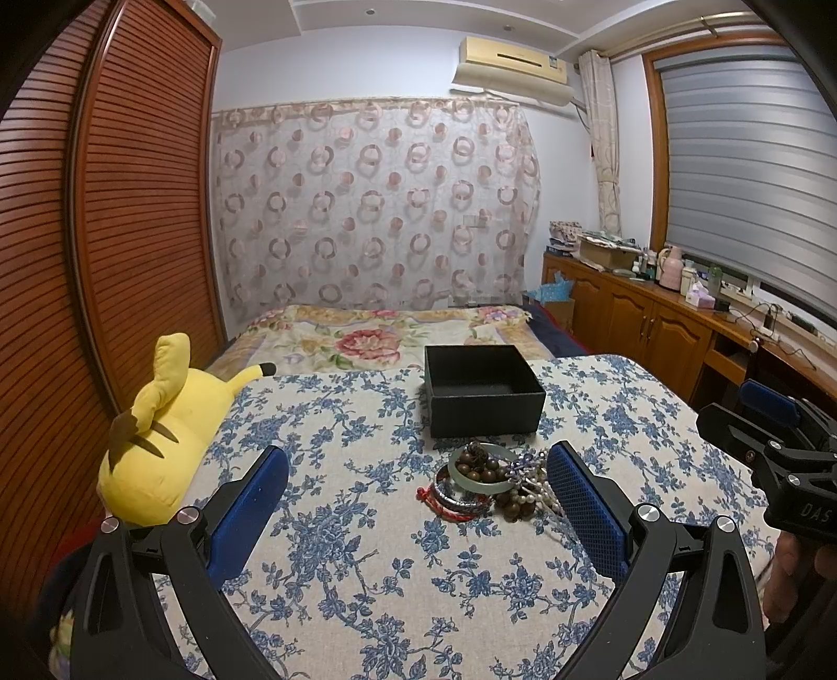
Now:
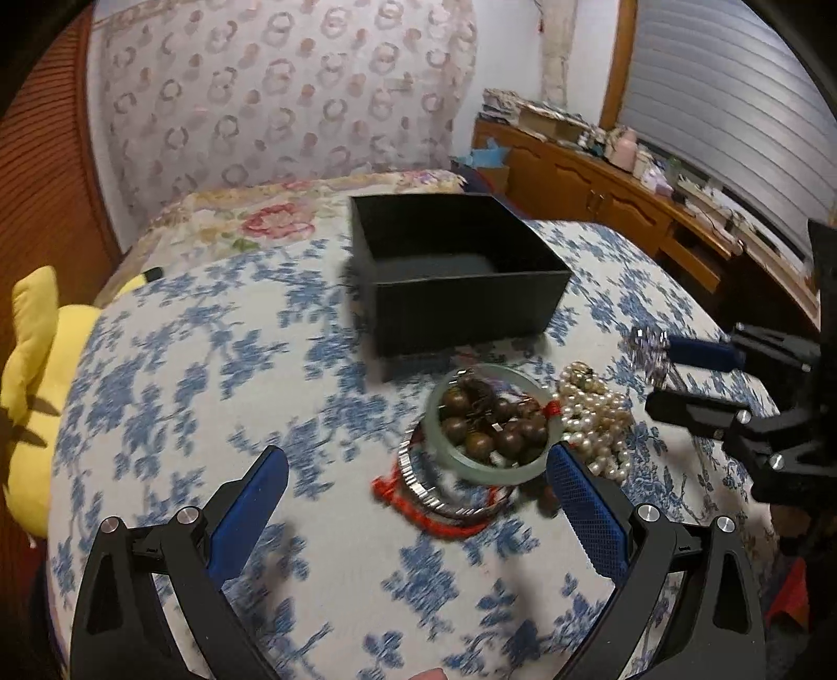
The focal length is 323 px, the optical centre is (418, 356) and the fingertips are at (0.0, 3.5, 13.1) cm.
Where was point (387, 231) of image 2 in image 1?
[446, 368]
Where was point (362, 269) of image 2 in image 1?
[427, 390]
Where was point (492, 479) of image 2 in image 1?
[478, 490]
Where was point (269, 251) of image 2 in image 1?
[372, 373]
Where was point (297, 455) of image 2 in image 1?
[380, 476]
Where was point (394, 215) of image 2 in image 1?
[450, 358]
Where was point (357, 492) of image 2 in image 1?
[408, 494]
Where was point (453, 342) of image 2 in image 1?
[475, 434]
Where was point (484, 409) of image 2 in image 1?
[481, 462]
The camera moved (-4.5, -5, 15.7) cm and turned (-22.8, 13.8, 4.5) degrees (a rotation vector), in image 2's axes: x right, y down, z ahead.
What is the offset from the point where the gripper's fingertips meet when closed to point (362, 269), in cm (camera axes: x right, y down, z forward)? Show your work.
In image 1: (427, 390)
Lens distortion: too large to triangulate
Depth by eye ≈ 19.7 cm
Right of the camera ≈ -3.5 cm
Down from the camera ≈ -5.5 cm
From the fingertips = (right, down, depth) - fingertips = (-3.5, -5.5, 19.7) - (0.0, 3.5, 13.1) = (-3.5, -9.0, 6.6) cm
Would the fingertips close on that exact spot? no
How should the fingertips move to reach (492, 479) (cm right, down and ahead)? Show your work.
In image 1: (478, 490)
Lens distortion: small
With the camera's turn undone = (478, 490) rotated by (22.8, -13.8, -4.5) degrees = (402, 351)
Parallax in y = 351 - 479 = -128 px
Pixels from centre = 351 - 356 = -5 px
Depth = (focal length · move down - pixels from centre · move ahead) / parallax = (323 · (-5) - (-5) · 15.7) / (-128) = (-1615 - (-78.5)) / (-128) = -1536.5 / (-128) = 12.0 cm
Right of the camera ≈ 3.0 cm
Down from the camera ≈ 5.0 cm
From the fingertips = (right, down, depth) - fingertips = (3.0, 5.0, 12.0) - (0.0, 3.5, 13.1) = (3.0, 1.5, -1.1) cm
Would the fingertips close on that exact spot? maybe
